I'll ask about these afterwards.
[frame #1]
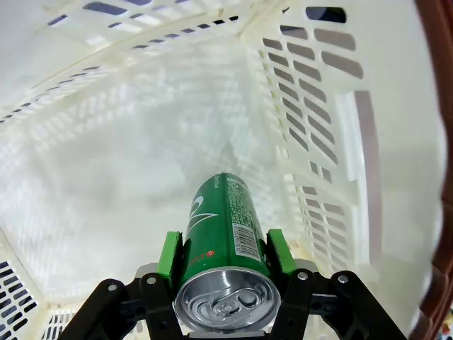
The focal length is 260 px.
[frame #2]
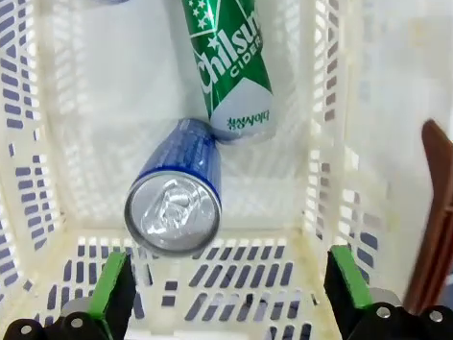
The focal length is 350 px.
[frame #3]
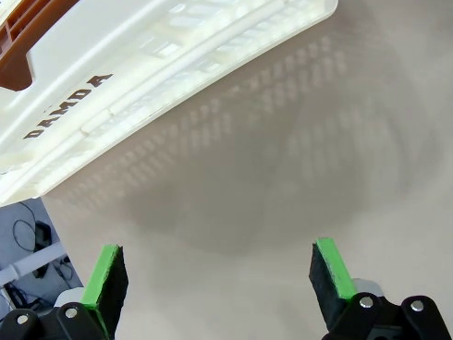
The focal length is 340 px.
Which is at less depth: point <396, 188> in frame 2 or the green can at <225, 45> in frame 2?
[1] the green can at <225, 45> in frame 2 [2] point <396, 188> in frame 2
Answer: 2
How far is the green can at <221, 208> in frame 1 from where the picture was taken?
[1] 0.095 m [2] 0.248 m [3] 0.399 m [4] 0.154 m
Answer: 4
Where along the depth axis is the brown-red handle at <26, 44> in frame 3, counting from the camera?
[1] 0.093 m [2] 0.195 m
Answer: 1
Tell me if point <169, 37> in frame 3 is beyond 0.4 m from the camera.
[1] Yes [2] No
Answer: 2
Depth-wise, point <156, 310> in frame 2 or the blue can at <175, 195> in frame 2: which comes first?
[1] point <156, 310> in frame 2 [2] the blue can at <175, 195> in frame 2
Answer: 2
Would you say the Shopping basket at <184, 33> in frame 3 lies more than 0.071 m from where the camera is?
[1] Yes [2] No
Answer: 1
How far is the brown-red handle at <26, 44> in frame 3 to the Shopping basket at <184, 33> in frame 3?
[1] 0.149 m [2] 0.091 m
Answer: 2
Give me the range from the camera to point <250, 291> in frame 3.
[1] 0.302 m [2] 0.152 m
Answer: 1
